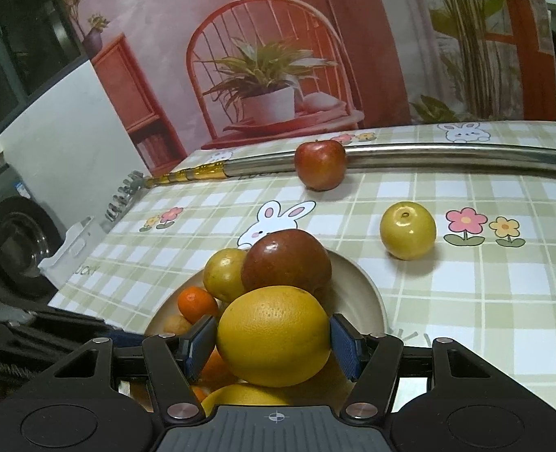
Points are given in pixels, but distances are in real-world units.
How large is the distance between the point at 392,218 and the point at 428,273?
0.054 metres

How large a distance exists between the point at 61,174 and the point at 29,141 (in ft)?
0.863

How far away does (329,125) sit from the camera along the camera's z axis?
0.716m

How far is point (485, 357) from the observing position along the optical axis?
0.482ft

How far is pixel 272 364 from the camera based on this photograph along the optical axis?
112 millimetres

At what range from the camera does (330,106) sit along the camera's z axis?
0.683m

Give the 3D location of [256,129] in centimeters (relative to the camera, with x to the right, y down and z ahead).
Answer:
(-5.6, -25.8, 78.7)

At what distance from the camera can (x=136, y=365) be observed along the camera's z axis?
79 mm

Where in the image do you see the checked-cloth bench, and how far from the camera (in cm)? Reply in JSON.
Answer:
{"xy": [489, 292], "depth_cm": 18.2}

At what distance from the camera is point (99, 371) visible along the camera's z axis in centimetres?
6.3

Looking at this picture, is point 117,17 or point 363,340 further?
point 117,17

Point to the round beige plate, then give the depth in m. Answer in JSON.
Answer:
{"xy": [371, 292], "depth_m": 0.193}

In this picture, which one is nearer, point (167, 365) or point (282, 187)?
point (167, 365)

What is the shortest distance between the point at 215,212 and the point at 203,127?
502mm

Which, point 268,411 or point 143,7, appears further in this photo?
point 143,7

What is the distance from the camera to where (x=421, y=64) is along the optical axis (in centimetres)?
53.9

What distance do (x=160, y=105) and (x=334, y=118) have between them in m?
0.505

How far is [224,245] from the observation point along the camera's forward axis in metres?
0.350

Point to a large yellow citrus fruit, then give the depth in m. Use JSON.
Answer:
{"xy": [274, 333], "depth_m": 0.115}

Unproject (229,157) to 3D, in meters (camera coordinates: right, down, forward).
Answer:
(-0.094, -0.135, 0.586)
